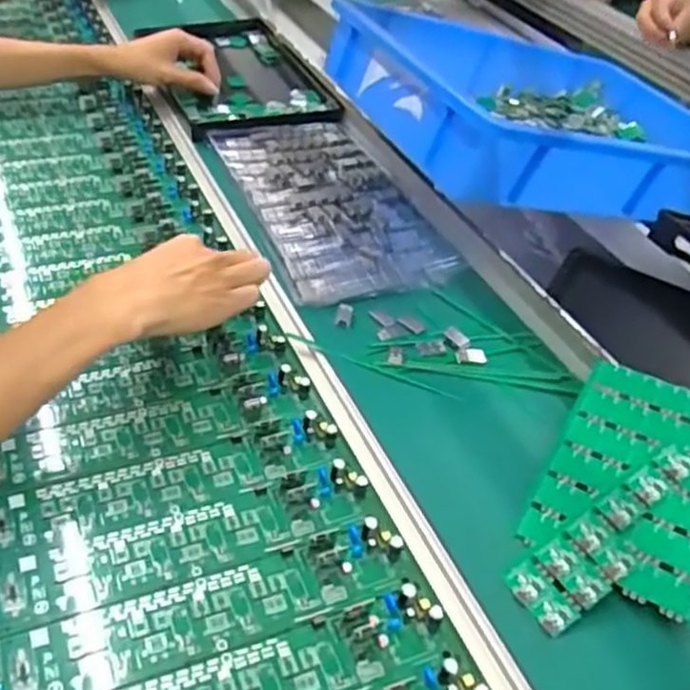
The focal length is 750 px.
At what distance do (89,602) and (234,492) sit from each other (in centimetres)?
12.6

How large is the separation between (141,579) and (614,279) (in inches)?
20.90

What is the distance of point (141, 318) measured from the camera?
0.51 m

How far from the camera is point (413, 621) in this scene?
0.50 m

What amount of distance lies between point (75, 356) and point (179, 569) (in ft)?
0.51

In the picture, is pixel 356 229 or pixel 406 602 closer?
pixel 406 602

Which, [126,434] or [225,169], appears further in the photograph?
[225,169]

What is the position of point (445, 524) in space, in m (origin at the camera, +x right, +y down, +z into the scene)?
(0.068, 0.125, 0.557)

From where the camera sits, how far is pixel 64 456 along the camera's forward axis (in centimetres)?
54.7

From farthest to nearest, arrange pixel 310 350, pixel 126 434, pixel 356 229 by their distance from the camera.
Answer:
pixel 356 229, pixel 310 350, pixel 126 434

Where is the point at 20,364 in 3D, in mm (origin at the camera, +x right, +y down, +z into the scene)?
(-213, 13, 470)

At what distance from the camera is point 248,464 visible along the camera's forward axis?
568 millimetres

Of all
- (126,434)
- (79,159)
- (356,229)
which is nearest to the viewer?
(126,434)

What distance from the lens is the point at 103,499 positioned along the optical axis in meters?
0.53

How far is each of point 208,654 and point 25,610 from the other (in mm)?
116

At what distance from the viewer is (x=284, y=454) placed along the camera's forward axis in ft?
1.90

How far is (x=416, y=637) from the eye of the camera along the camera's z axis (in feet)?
1.62

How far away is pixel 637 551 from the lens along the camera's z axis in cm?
52.9

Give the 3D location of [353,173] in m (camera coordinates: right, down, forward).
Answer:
(0.007, -0.200, 0.863)

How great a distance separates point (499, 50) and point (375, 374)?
20.46 inches

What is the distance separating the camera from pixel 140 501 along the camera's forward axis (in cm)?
53.0

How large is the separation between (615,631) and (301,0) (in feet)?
5.70

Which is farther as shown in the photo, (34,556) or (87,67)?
(87,67)
